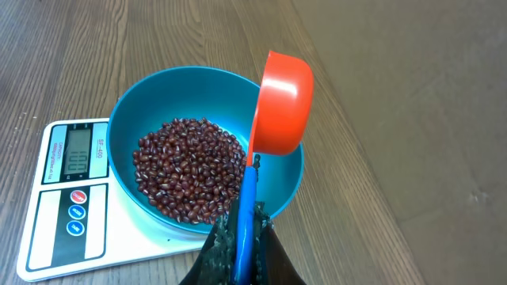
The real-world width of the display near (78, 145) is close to 22 millimetres.
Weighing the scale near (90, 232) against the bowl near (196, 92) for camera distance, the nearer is the scale.
